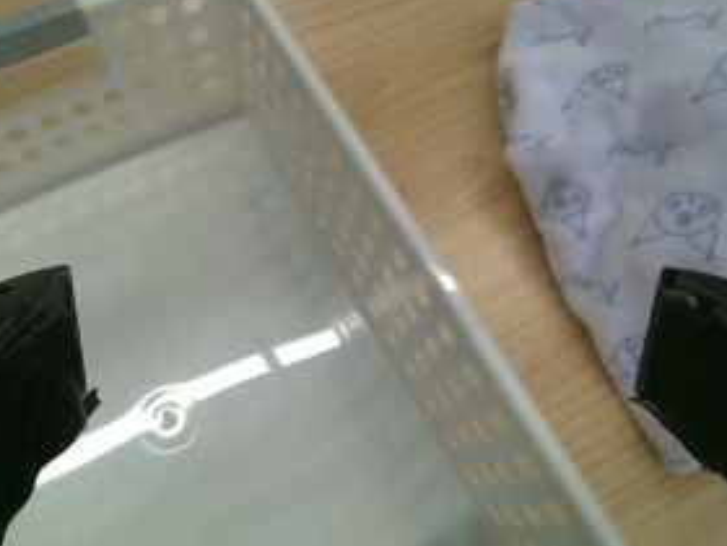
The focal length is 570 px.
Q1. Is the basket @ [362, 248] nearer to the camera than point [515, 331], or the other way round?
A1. basket @ [362, 248]

